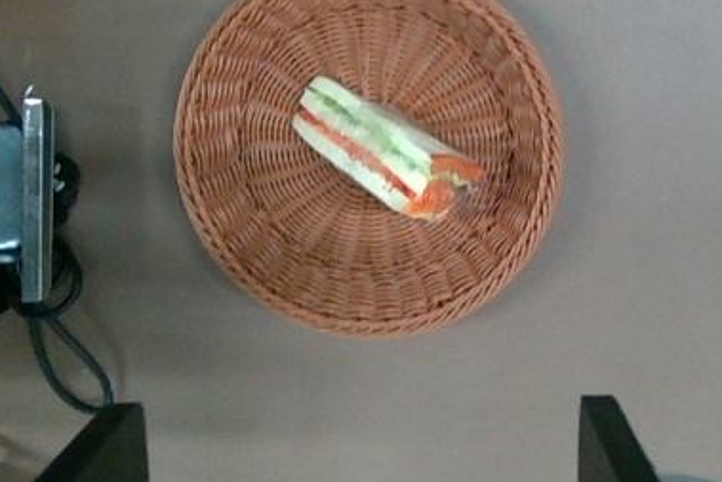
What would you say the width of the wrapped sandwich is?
Around 5.3 centimeters, I'd say.
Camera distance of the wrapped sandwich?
Roughly 49.4 centimeters.
